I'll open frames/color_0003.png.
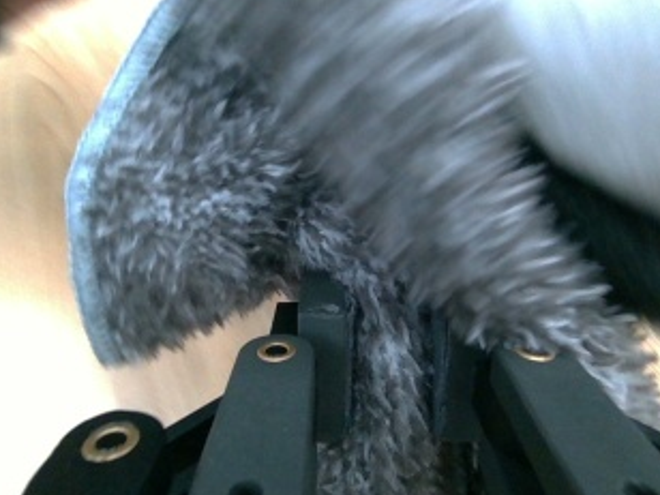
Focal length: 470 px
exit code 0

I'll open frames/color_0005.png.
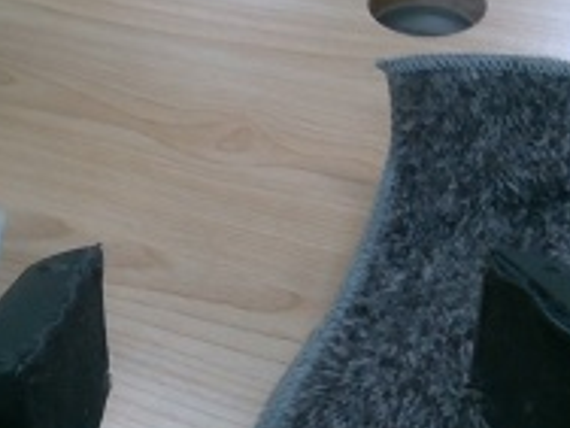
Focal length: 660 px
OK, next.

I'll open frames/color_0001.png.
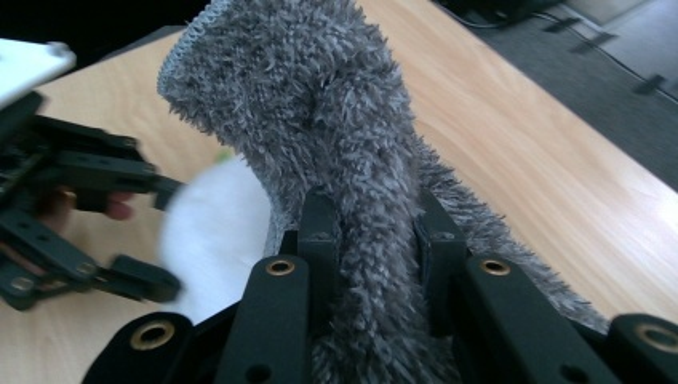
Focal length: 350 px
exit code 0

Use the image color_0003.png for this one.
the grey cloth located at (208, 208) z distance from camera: 9.4 centimetres.
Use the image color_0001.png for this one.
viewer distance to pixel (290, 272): 6.9 centimetres.
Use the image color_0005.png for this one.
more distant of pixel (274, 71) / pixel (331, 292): Pixel (274, 71).
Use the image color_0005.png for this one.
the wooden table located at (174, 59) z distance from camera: 27.9 centimetres.
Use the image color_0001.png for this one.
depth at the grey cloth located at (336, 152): 9.1 centimetres.
